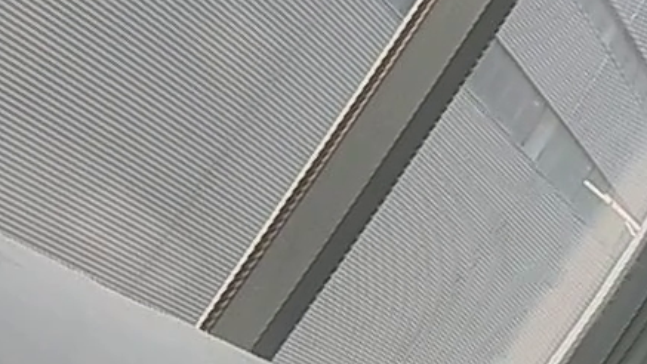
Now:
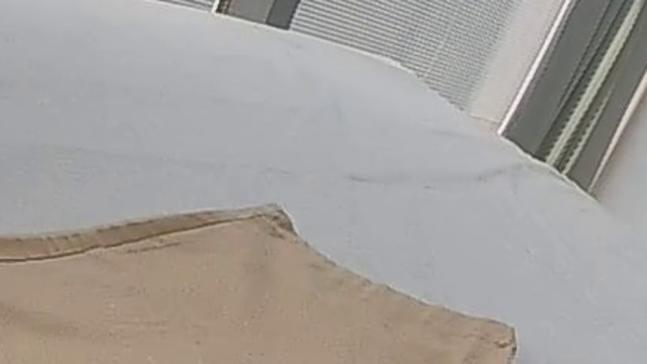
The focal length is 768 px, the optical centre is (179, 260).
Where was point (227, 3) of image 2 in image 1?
[217, 318]
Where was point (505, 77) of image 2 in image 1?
out of view
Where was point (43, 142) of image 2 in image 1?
out of view
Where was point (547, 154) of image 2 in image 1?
out of view
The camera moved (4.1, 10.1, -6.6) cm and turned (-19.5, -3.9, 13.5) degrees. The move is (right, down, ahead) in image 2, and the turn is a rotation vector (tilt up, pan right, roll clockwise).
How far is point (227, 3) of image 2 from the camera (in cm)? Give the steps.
Match in image 1: (217, 318)
Lens distortion: too large to triangulate
Estimated depth ~ 160.6 cm
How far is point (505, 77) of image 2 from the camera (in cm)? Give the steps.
Match in image 1: out of view, so can't triangulate
Estimated depth ~ 206.4 cm
